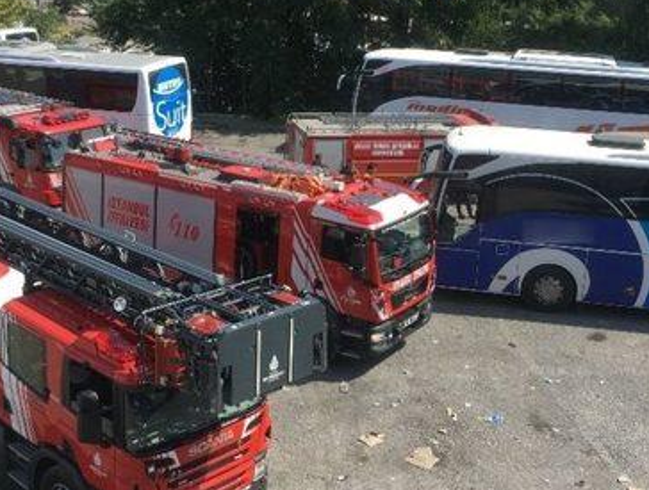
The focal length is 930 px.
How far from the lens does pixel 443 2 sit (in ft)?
85.1

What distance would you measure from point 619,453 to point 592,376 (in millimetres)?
2000

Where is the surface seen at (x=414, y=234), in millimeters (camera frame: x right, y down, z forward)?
(1256, -151, 12993)

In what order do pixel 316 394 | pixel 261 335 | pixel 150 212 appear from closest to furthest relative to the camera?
pixel 261 335
pixel 316 394
pixel 150 212

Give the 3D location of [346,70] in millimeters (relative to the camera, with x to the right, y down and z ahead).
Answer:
(645, -5076, 26893)

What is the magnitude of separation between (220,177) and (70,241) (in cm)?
381

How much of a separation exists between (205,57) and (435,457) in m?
19.5

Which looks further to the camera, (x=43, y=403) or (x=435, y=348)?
(x=435, y=348)

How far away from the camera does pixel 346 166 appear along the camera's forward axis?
1827cm

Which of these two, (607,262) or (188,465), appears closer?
(188,465)

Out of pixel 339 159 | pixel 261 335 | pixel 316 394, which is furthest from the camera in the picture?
pixel 339 159

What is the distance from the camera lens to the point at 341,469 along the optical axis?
1088 cm

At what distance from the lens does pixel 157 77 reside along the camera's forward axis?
2155 cm

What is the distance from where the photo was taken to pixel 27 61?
22.1 m

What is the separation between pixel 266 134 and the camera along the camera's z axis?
1039 inches

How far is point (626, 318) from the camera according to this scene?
15151 mm

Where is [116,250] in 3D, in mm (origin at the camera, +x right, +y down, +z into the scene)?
(-2184, 48, 10034)

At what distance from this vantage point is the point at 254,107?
28454 millimetres

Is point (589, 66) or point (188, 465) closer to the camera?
point (188, 465)

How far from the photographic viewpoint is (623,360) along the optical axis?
13612 millimetres

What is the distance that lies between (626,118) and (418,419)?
11.5 metres

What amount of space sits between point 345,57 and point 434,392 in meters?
15.9

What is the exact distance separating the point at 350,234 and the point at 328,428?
99.9 inches
